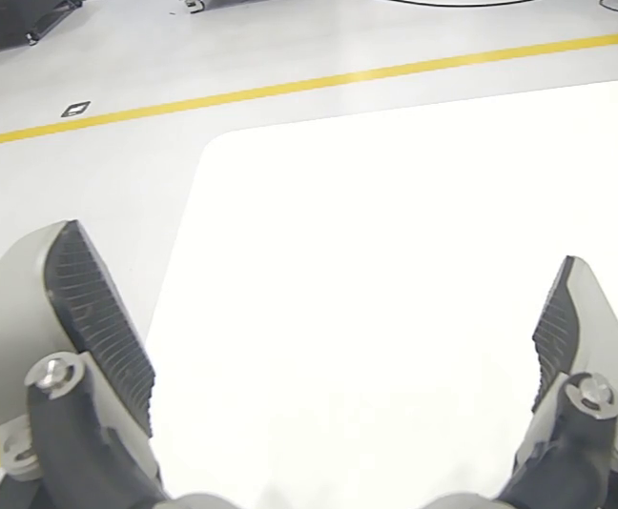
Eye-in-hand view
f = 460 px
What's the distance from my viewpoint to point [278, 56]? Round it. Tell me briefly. Close to 7 feet.
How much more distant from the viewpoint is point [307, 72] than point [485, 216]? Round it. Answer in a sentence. I'd say 6 feet.
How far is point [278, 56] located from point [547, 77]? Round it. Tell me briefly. roughly 4 feet
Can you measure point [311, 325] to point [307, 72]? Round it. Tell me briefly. Approximately 6 feet.
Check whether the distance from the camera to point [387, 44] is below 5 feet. nope
